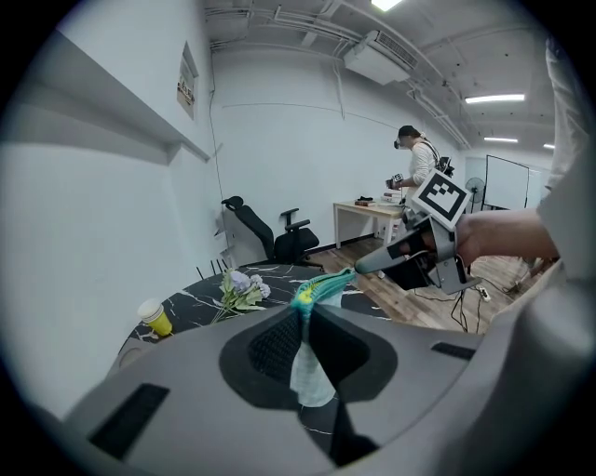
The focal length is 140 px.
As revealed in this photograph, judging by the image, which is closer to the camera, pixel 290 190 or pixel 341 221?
pixel 290 190

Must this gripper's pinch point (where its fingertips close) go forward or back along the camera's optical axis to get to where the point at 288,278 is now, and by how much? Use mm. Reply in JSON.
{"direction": "forward", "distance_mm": 408}

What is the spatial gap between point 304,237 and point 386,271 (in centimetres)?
134.5

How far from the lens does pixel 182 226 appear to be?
2.675 feet

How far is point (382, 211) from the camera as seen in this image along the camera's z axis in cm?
128.6

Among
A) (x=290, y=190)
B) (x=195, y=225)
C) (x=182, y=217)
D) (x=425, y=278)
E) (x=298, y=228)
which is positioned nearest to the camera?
(x=425, y=278)

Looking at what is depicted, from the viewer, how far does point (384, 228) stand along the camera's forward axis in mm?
2409

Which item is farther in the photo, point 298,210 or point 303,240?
point 298,210

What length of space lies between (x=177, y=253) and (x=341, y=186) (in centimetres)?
204.2

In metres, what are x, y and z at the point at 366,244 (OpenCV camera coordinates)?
(1.139, 0.128, 2.311)

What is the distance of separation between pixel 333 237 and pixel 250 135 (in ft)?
5.985

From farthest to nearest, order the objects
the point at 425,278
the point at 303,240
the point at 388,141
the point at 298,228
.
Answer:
1. the point at 388,141
2. the point at 303,240
3. the point at 298,228
4. the point at 425,278

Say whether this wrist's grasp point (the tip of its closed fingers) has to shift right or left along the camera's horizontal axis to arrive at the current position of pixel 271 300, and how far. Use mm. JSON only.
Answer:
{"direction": "left", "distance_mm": 99}

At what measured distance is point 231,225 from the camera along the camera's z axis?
5.187ft

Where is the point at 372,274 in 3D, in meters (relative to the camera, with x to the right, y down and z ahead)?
(0.854, 0.457, 1.553)

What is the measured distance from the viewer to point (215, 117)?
45.66 inches

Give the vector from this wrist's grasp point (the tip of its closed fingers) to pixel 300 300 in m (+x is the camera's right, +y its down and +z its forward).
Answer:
(-0.008, -0.004, -0.008)

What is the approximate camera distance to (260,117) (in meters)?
1.328

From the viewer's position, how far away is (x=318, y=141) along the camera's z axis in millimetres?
1653

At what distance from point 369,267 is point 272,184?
1.661 m

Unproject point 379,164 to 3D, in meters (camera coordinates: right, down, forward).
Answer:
(1.346, -1.248, 2.071)

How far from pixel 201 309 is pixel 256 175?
4.991 feet

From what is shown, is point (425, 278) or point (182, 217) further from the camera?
point (182, 217)

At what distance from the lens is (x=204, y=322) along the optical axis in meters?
0.327

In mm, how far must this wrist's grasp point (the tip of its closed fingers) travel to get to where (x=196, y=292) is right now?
561

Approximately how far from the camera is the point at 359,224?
2307mm

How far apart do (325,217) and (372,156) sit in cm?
130.6
